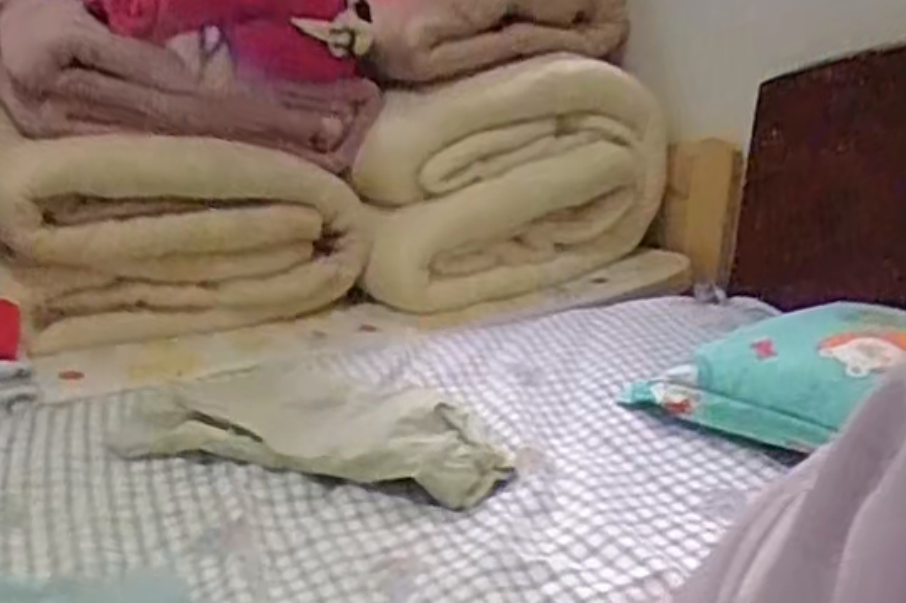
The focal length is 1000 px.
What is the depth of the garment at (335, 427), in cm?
104.7
